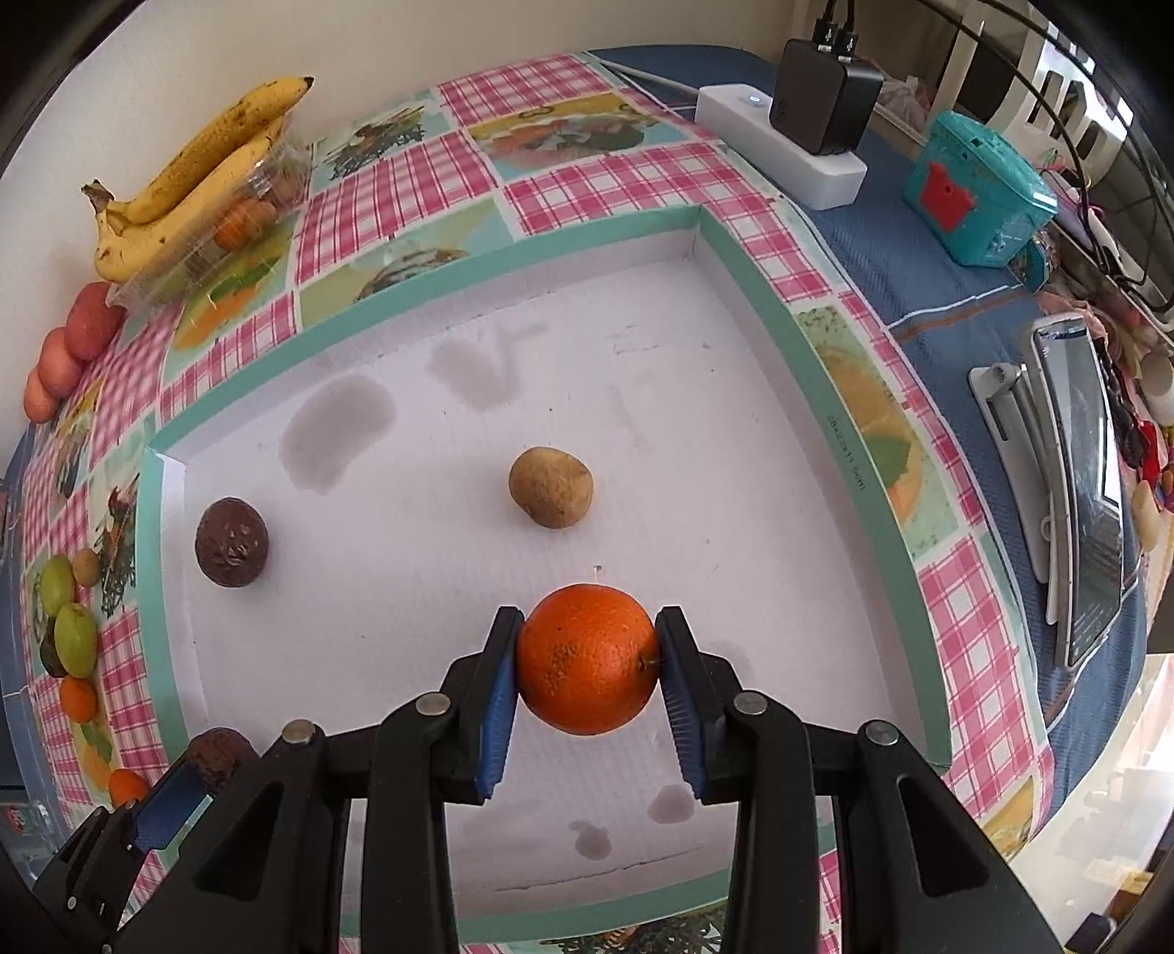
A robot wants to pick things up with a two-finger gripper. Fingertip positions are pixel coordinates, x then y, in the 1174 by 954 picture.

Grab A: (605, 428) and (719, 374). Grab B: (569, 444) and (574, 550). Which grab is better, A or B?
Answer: B

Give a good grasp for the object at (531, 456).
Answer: [[492, 527], [620, 465]]

